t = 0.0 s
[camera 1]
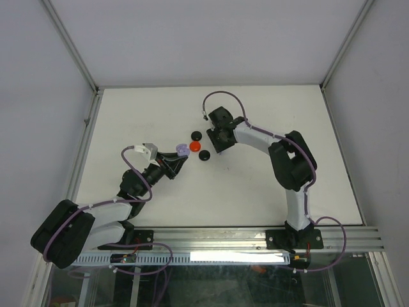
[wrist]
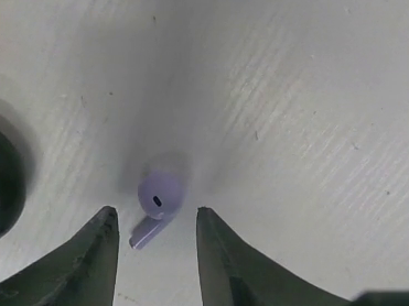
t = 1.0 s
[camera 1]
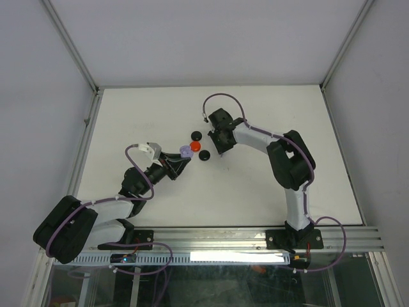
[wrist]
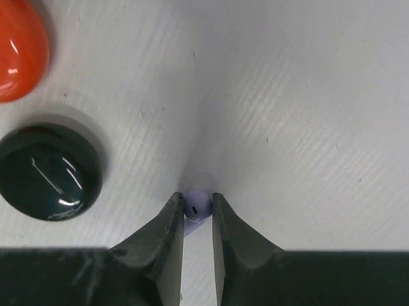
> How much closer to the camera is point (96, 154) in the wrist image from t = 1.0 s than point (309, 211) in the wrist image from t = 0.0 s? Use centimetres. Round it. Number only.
3
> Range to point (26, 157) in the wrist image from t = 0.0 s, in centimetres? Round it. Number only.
15
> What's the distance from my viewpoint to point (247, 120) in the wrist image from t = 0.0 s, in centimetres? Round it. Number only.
15
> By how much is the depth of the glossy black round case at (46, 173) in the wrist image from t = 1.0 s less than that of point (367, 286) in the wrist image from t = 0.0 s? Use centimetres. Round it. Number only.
6
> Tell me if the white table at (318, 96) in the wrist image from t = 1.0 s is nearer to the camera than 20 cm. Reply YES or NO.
YES
